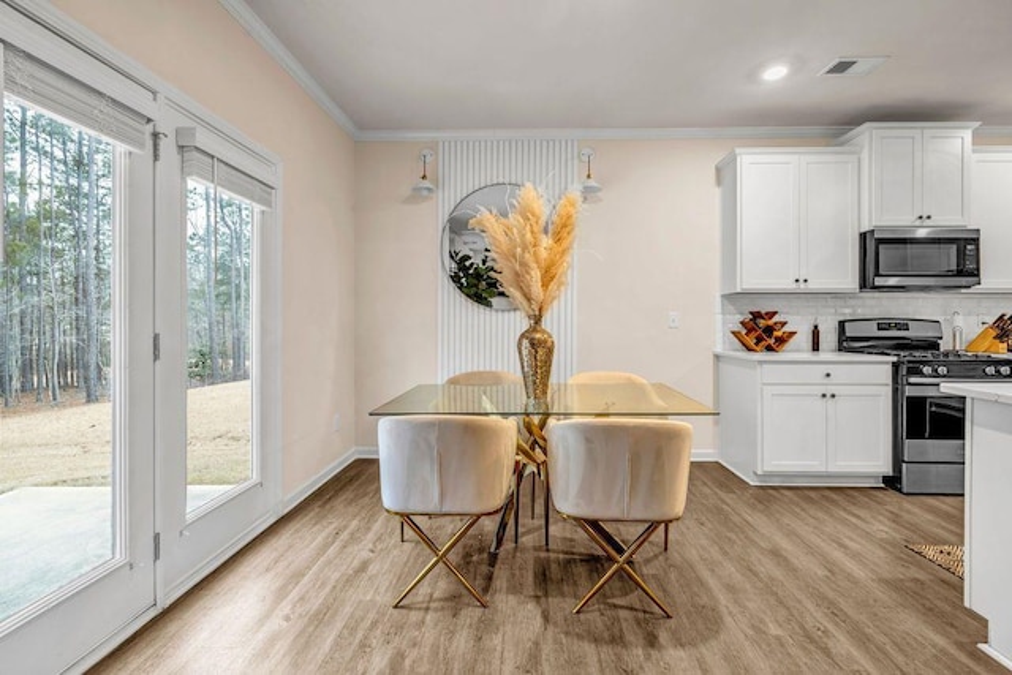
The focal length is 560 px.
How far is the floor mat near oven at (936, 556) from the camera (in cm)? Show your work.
Opposite edges: (907, 546), (963, 578)
Physical size ≈ 30.8 cm
Size in pixels = √((963 - 907)² + (578 - 546)²) = 64 px
Distance = focal length · physical size / size in pixels = 560 · 30.8 / 64 = 269.5 cm
